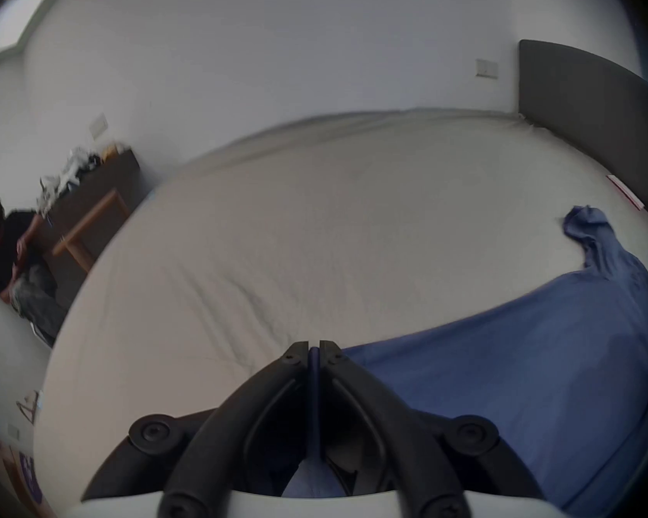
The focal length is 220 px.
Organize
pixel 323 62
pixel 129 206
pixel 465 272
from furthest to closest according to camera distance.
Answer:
pixel 129 206
pixel 323 62
pixel 465 272

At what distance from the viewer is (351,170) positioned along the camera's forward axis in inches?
18.50

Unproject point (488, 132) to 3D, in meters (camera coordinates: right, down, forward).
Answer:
(0.603, -0.445, 0.559)

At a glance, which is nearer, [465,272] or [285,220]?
[465,272]

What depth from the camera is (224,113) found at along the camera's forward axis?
0.81m

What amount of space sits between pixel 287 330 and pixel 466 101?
1.31m

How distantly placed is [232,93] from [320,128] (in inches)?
18.04

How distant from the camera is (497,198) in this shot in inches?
12.50

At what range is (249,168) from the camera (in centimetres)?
62.7

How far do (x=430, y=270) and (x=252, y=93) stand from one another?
1016 mm

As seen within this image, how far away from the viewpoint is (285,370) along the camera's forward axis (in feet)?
0.27

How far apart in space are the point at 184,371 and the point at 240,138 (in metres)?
1.04

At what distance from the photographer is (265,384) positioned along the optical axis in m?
0.07

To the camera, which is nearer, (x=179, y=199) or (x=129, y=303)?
(x=129, y=303)

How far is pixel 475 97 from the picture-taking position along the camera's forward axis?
2.506 ft

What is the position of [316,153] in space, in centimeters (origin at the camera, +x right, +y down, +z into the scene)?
(-2.0, -30.8, 59.2)

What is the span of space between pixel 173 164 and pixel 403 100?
1.25m

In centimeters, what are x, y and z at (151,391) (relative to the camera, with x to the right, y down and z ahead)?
(-22.3, 17.9, 19.4)

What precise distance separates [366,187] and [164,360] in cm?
45.1

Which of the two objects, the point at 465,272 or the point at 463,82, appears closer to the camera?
the point at 465,272

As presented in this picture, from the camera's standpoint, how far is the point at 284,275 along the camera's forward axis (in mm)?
294

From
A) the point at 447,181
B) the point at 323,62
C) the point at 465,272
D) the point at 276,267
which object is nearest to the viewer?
the point at 465,272

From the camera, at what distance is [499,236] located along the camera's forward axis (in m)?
0.26
